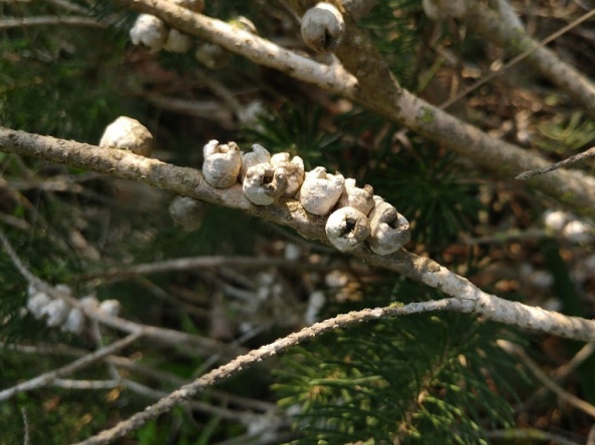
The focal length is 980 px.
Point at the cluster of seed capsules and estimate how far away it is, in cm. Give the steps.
Location: (311, 192)
Opposite edges: (203, 150), (409, 239)
Size in the image = √((409 − 203)² + (239 − 150)²) = 224 px
Physical size ≈ 3.6 cm
Distance from the camera = focal length × physical size ÷ size in the image = 980 × 3.6 ÷ 224 = 15.8 cm
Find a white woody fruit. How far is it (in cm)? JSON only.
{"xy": [387, 229], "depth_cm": 15.5}
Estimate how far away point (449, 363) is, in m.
0.196
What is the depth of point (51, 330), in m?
0.233
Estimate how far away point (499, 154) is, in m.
0.203
